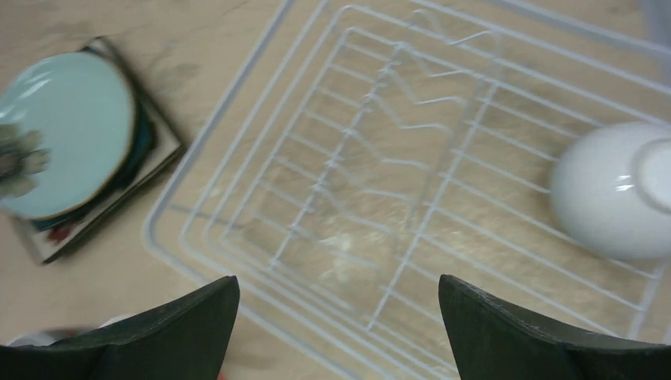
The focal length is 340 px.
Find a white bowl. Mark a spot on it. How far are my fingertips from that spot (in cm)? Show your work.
Where the fingertips would meet: at (336, 279), depth: about 14.6 cm
White bowl: at (611, 173), depth: about 25.4 cm
Ahead = object depth - fingertip depth = 25.4 - 14.6 = 10.8 cm
Right of the fingertips: about 20.4 cm
Down from the fingertips: about -5.1 cm
Distance = sqrt(ahead^2 + right^2 + down^2) = sqrt(10.8^2 + 20.4^2 + (-5.1)^2) = 23.6 cm
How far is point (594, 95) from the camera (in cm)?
34.4
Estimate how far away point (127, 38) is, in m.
0.455
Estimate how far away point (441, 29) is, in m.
0.385
